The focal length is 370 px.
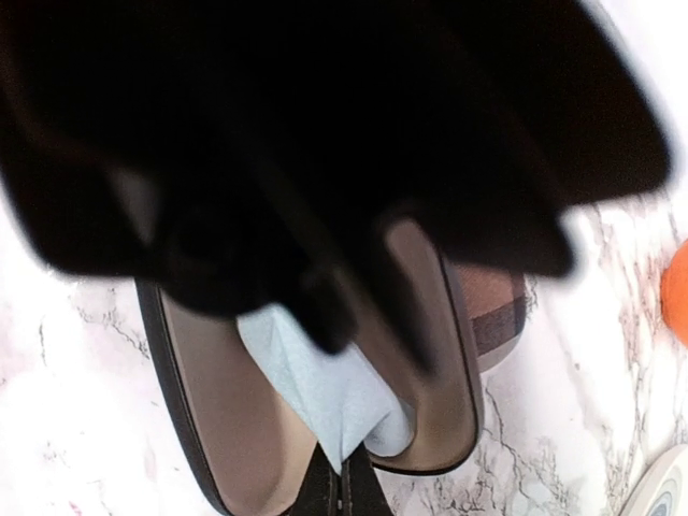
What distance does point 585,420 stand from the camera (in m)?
0.186

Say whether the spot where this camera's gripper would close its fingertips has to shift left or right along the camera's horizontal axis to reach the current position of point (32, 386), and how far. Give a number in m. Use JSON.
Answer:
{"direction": "left", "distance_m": 0.123}

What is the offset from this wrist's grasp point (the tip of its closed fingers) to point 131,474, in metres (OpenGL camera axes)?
(-0.083, -0.036, -0.022)

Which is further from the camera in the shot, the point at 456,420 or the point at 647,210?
the point at 647,210

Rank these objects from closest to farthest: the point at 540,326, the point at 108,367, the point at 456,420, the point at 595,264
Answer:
the point at 456,420
the point at 108,367
the point at 540,326
the point at 595,264

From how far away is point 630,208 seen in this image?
231 millimetres

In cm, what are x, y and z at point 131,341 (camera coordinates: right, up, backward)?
(-7.8, -3.3, -12.5)

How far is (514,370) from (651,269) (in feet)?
0.616

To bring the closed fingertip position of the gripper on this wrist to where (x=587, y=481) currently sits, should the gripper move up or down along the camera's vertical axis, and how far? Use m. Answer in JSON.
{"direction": "down", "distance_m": 0.104}

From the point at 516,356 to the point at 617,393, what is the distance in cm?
11.9

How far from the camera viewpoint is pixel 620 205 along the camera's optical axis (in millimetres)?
226

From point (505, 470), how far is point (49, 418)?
0.723ft

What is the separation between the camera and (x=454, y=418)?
10.0 cm

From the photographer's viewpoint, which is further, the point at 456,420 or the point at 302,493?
the point at 456,420

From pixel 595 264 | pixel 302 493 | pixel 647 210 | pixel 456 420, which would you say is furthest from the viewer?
pixel 647 210

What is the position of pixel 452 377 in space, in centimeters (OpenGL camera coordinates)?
(3.4, -3.5, -10.0)

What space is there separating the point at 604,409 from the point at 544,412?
0.229ft

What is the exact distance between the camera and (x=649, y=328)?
0.727 ft

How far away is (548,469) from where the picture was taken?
0.173 m

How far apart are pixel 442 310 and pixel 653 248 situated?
278 millimetres

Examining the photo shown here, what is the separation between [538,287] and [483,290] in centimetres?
8.0

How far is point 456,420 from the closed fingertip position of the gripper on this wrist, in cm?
3.6

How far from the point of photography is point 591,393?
19.0cm

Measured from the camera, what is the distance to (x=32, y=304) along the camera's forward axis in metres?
0.114

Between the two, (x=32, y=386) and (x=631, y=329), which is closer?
(x=32, y=386)

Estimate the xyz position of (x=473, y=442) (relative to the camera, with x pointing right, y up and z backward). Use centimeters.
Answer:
(4.3, -5.8, -10.0)

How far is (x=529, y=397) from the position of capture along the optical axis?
174 millimetres
